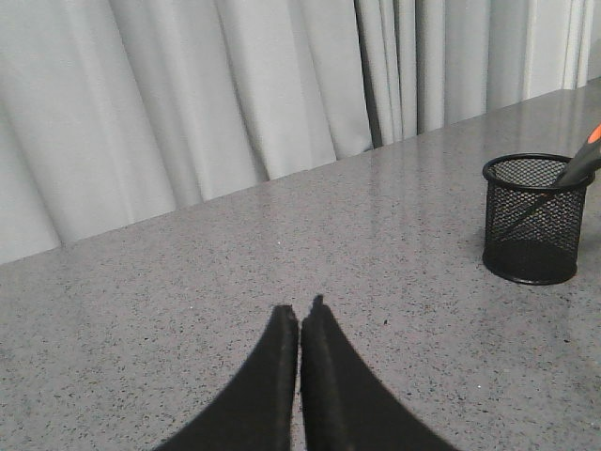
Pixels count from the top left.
Q1. How far is point (519, 378) from where the picture was taken?
A1. 32.9 cm

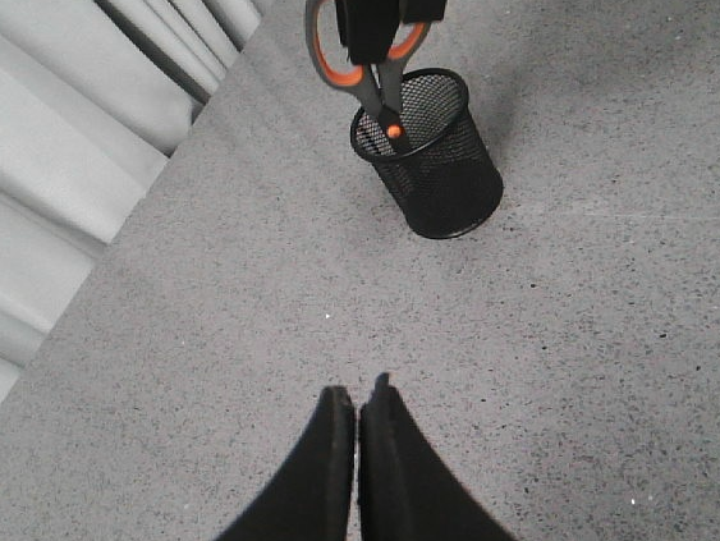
Q2. How far is point (591, 262) from where the picture was taken?
A2. 41.5 cm

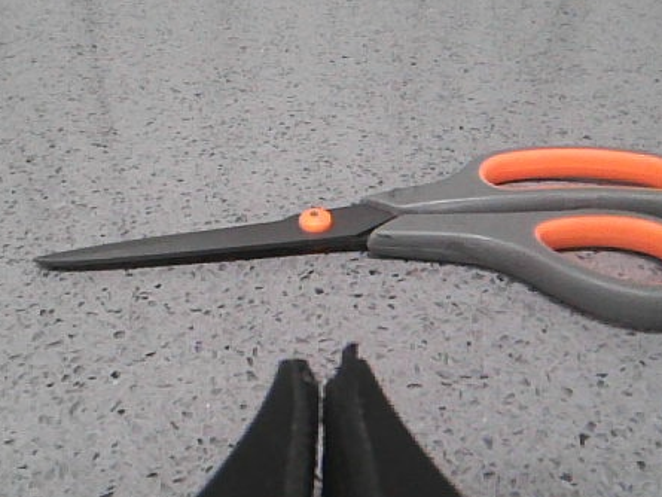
Q3. How far is point (627, 348) from where the picture was taken?
A3. 18.8 cm

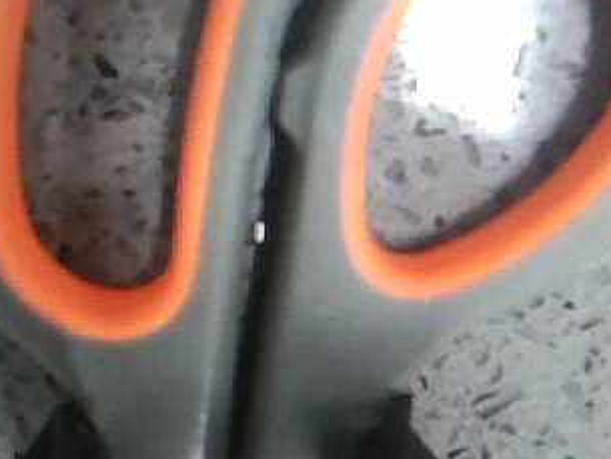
Q4. How far is point (259, 227) from where the picture was taken?
A4. 10.6 cm

